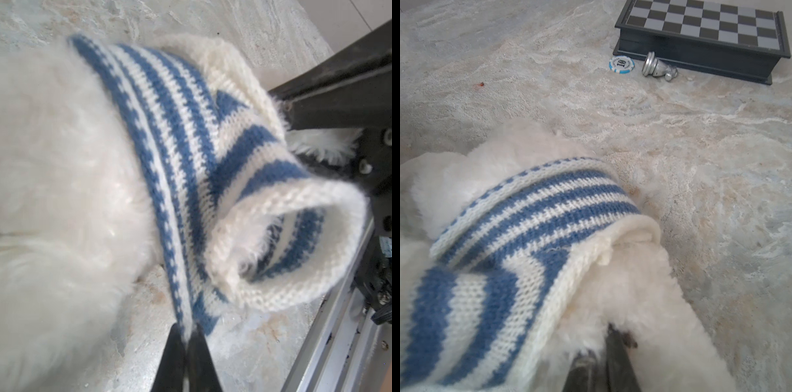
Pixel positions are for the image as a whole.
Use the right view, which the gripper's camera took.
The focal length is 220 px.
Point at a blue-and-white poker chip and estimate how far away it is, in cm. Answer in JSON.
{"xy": [621, 64], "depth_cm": 35.0}
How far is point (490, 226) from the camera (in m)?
0.091
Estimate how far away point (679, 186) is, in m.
0.252
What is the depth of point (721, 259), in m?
0.215
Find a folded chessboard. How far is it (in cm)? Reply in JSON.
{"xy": [701, 27], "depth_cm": 33.5}
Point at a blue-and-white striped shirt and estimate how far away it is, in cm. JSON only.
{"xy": [531, 218], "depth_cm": 9.0}
